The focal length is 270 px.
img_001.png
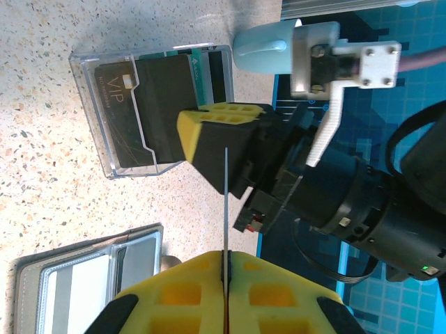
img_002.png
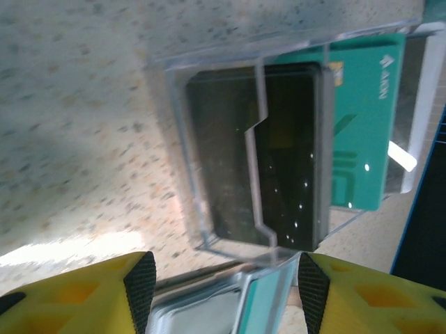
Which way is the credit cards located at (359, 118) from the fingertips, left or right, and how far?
Right: 6.3 cm

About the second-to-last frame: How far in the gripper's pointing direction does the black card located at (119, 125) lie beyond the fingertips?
~14.6 cm

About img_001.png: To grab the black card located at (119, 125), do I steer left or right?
Left

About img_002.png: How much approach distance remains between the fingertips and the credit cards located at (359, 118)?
~6.0 cm

